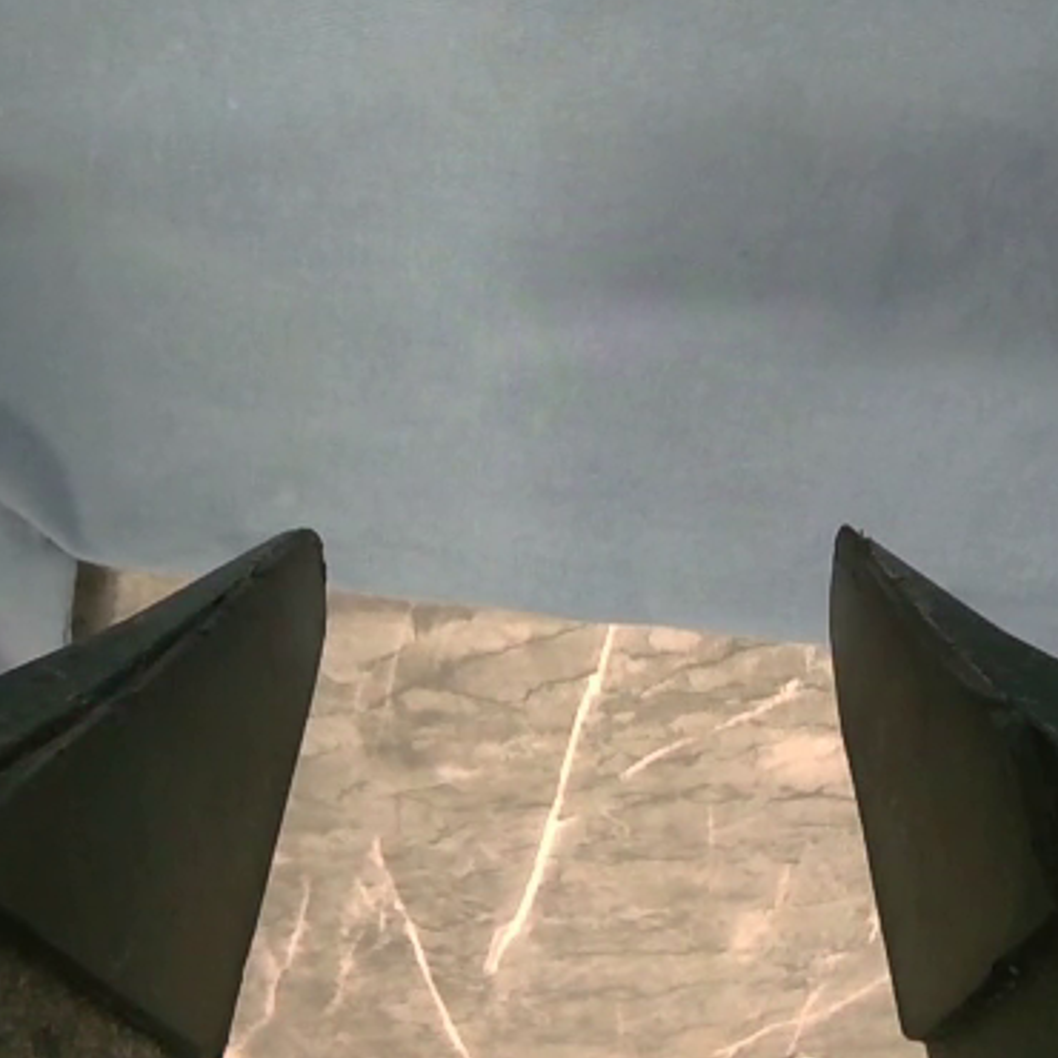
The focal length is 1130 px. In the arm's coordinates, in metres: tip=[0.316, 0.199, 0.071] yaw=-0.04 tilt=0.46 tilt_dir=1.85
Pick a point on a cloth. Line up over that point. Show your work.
Cloth: at (573, 178)
Going straight down, the gripper lands at: (634, 389)
Error right in the image ≈ -0.010 m
Error up in the image ≈ 0.039 m
Image right, in the arm's axes = (cos(yaw), sin(yaw)) = (cos(-0.04), sin(-0.04)) = (0.999, -0.040)
Image up, in the arm's axes = (-sin(yaw), cos(yaw)) = (0.040, 0.999)
Move = error right · image right + error up · image up = -0.010 · (0.999, -0.040) + 0.039 · (0.040, 0.999) = (-0.008, 0.039) m
Goal = tip + move = (0.316, 0.199) + (-0.008, 0.039) = (0.308, 0.238) m
Distance to move = √((-0.008)² + 0.039²) = 0.040 m
Already lined up (within 0.02 m)? 0.040 ≥ 0.02, so no
